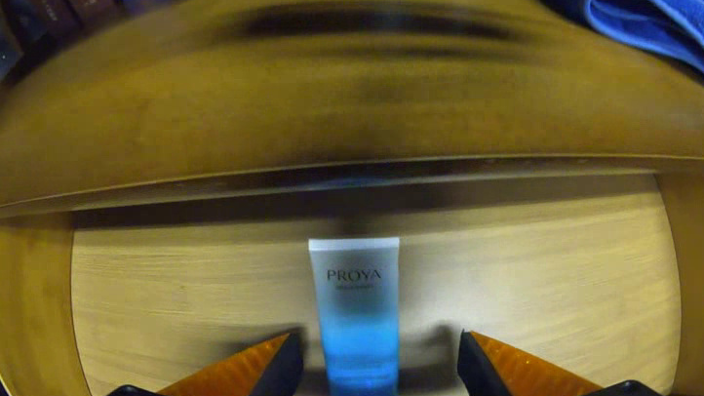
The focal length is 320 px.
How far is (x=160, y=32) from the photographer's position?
9.8 centimetres

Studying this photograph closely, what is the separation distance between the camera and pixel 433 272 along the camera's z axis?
15.8cm

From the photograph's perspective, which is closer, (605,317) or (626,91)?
(626,91)

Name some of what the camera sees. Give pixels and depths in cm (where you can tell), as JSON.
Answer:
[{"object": "white-to-blue cosmetic tube", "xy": [357, 336], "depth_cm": 11.6}, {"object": "wooden drawer", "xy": [23, 307]}, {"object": "countertop", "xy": [296, 102], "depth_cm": 7.1}]

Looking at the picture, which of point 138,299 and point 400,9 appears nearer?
point 400,9

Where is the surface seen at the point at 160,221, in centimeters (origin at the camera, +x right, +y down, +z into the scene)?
(-12.2, 1.5, 17.6)

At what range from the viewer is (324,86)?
73 millimetres

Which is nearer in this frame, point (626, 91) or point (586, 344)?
point (626, 91)

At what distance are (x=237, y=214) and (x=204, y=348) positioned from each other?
9.3cm

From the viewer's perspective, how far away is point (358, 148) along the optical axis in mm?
65

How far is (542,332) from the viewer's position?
140 mm

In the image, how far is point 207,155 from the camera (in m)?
0.067

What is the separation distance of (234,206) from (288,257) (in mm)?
48

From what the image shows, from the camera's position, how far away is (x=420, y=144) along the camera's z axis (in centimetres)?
6.4

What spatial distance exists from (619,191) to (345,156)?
216 mm

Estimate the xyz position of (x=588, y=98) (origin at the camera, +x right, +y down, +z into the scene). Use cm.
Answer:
(6.6, -3.4, 6.8)

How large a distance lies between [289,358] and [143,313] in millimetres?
105

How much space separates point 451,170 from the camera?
6.4 centimetres
